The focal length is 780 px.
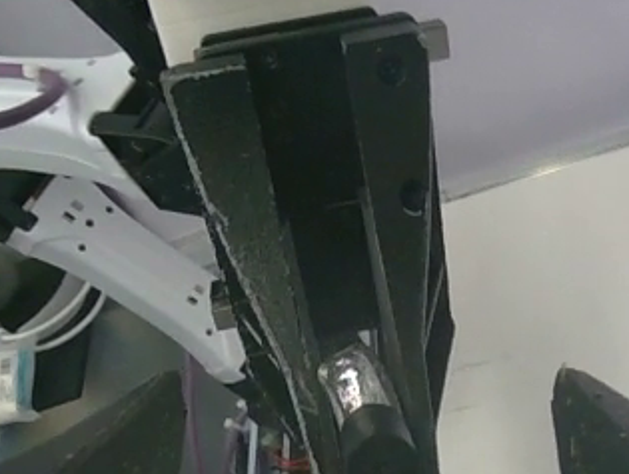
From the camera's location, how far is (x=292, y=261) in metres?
0.207

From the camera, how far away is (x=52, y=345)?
2.945ft

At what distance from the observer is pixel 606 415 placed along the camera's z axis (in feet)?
0.371

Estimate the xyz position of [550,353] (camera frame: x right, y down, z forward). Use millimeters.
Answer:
(206, 101, 661)

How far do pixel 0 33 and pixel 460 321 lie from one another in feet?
1.690

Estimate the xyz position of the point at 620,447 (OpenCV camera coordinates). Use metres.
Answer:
(0.043, 0.030, 0.105)

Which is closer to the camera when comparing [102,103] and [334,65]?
[334,65]

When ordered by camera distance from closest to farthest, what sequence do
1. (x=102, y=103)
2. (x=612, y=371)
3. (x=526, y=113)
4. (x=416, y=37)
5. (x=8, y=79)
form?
(x=416, y=37) → (x=102, y=103) → (x=8, y=79) → (x=612, y=371) → (x=526, y=113)

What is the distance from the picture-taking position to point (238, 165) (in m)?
0.205

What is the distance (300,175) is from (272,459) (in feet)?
1.788

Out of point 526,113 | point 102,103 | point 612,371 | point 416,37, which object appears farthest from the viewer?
point 526,113

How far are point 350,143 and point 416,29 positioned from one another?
37 millimetres

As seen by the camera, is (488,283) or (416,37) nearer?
(416,37)

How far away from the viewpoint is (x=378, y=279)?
0.678ft

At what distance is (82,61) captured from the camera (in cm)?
41.2

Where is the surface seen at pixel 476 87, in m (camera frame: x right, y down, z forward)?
(0.169, -0.155, 0.814)

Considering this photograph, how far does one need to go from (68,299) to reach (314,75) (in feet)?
2.506

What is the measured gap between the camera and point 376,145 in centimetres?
20.5

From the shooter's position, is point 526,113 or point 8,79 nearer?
point 8,79

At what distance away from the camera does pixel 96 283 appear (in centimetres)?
57.8

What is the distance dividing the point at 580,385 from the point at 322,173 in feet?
0.373

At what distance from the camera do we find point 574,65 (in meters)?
0.792

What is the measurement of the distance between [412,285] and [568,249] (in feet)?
1.854
